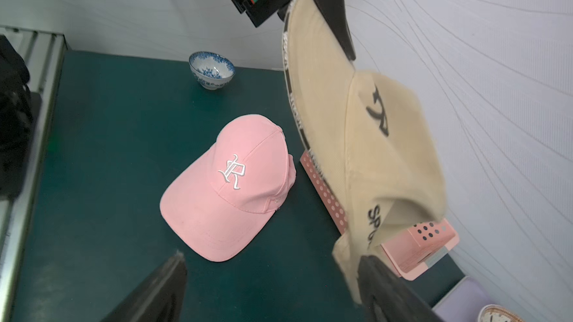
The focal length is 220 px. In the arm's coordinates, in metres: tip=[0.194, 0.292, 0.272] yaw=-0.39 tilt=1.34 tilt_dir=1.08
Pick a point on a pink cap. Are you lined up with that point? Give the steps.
Pink cap: pixel (232, 184)
Going straight down, the gripper lands: below the picture
Error right in the picture ≈ 0.008 m
Error up in the picture ≈ 0.182 m
Picture right, in the arm's axes = (cos(yaw), sin(yaw)) = (cos(-0.39), sin(-0.39)) = (0.925, -0.380)
Picture up, in the arm's axes = (-sin(yaw), cos(yaw)) = (0.380, 0.925)
Move = error right × picture right + error up × picture up = 0.008 × (0.925, -0.380) + 0.182 × (0.380, 0.925) = (0.077, 0.165) m
Goal = tip + move = (0.194, 0.292) + (0.077, 0.165) = (0.271, 0.457) m
Distance to move = √(0.077² + 0.165²) = 0.182 m
Lined up (within 0.02 m)? 0.182 ≥ 0.02, so no
